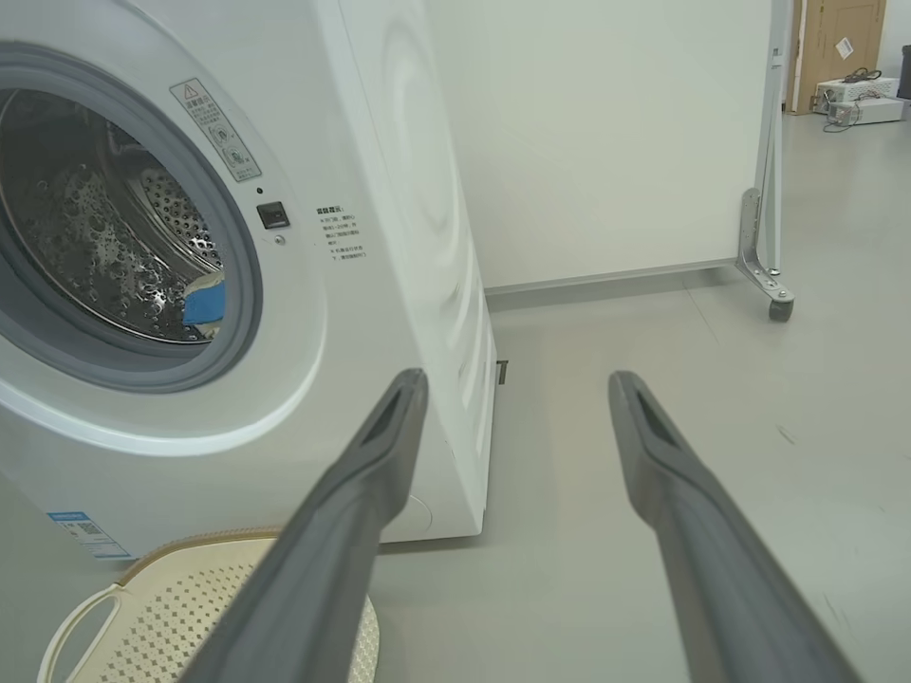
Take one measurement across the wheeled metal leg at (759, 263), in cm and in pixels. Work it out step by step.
True span ≈ 24.9 cm
Edges: (742, 210), (778, 321)
Apparent span = sqrt((778 - 742)^2 + (321 - 210)^2) = 117 px
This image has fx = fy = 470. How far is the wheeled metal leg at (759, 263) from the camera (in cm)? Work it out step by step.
Distance = focal length * true span / apparent span = 470 * 24.9 / 117 = 100.0 cm
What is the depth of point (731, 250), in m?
1.04
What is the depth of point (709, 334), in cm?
96.9
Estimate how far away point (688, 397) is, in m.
0.82
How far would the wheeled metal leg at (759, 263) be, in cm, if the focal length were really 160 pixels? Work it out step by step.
Distance = focal length * true span / apparent span = 160 * 24.9 / 117 = 34.1 cm
